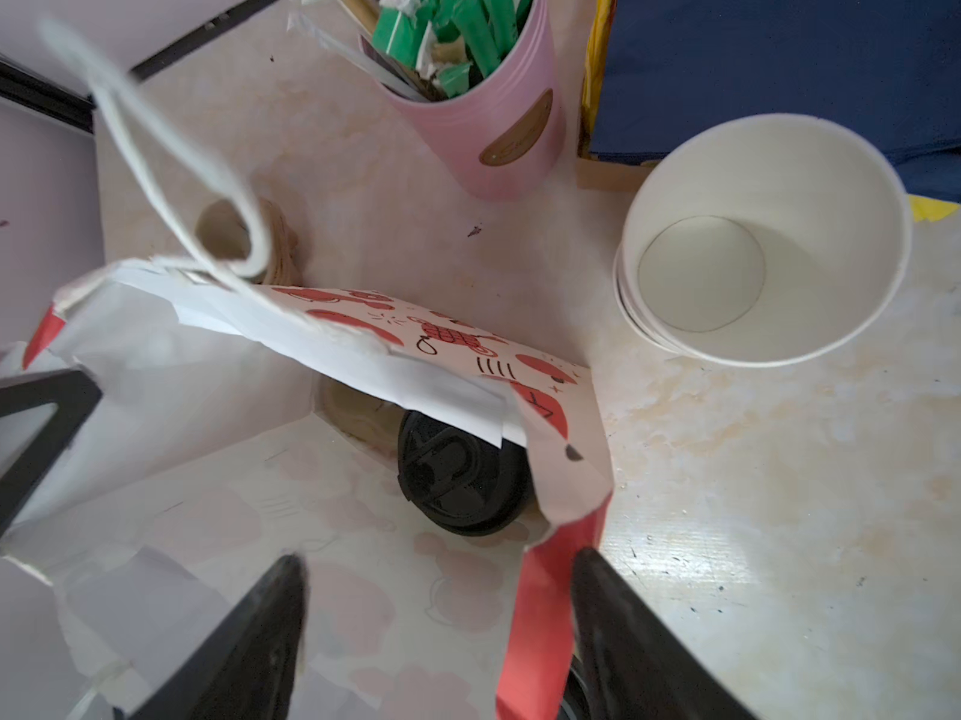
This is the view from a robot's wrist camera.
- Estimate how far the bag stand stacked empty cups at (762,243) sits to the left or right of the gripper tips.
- 17.8 cm to the right
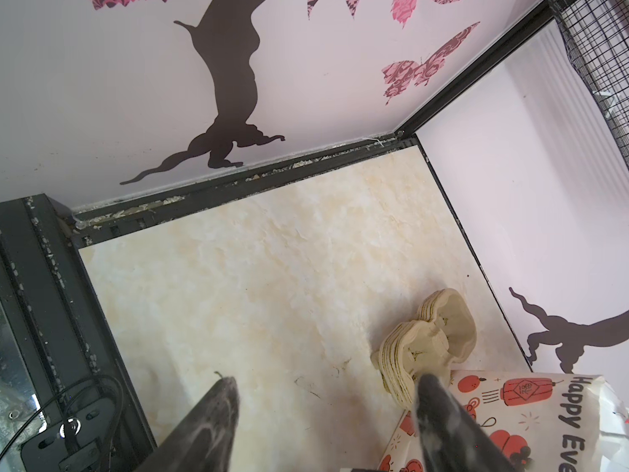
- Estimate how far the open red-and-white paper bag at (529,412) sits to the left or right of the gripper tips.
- 23.7 cm to the right
